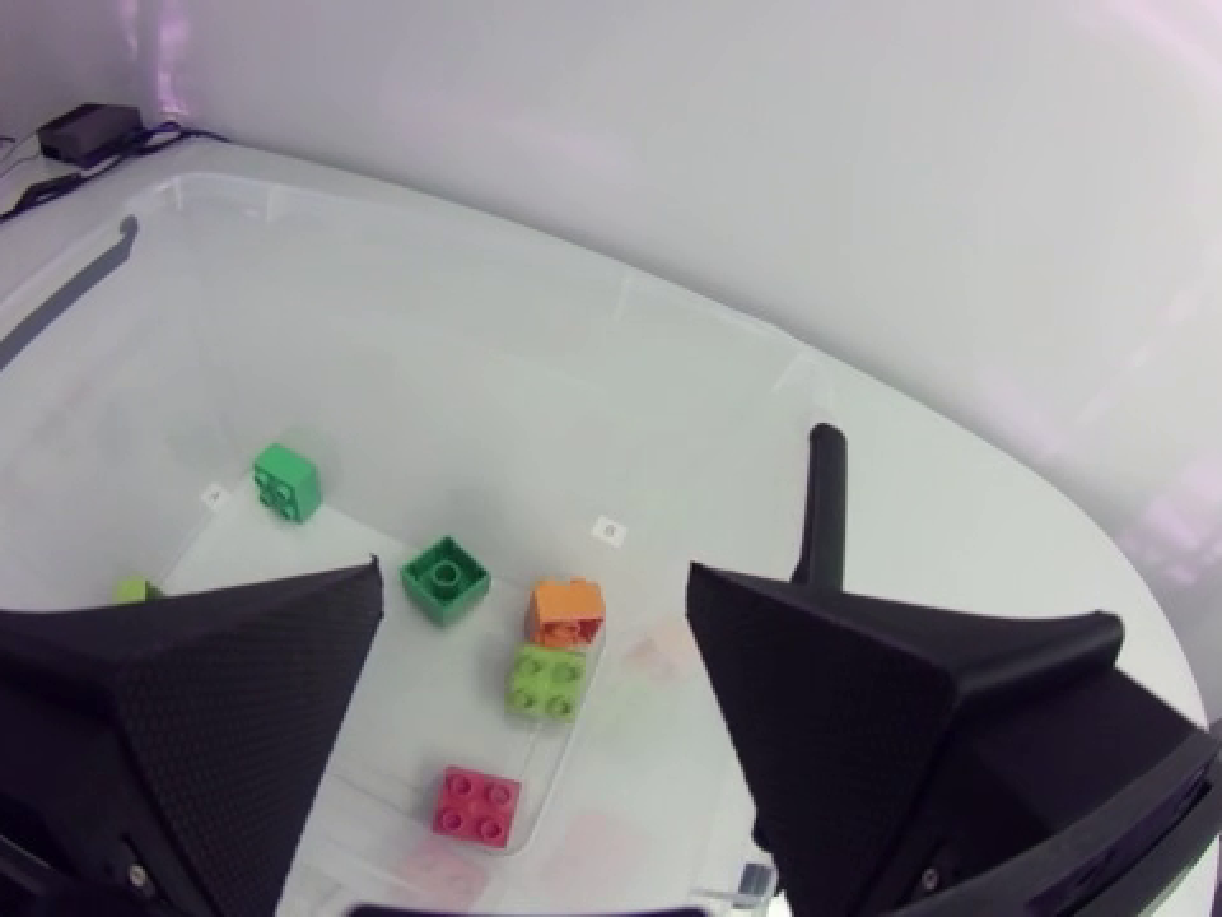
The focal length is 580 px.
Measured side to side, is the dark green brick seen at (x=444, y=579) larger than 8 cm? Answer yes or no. No.
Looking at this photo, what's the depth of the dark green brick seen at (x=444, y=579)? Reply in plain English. Close to 27.6 cm.
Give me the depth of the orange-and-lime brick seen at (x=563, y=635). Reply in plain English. About 25.8 cm.
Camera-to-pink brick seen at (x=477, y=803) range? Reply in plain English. Maybe 20.0 cm.
